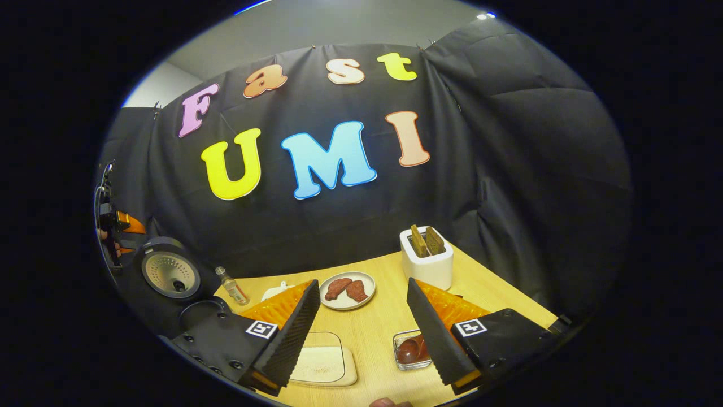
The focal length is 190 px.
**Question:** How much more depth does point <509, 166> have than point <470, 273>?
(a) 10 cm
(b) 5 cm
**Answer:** (a) 10 cm

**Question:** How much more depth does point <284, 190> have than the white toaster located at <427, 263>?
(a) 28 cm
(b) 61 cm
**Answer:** (a) 28 cm

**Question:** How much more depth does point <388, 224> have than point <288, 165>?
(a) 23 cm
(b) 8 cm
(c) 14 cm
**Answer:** (c) 14 cm

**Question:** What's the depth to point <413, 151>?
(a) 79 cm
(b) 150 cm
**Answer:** (a) 79 cm

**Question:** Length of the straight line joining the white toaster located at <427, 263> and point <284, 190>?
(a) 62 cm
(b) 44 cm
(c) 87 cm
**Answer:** (a) 62 cm

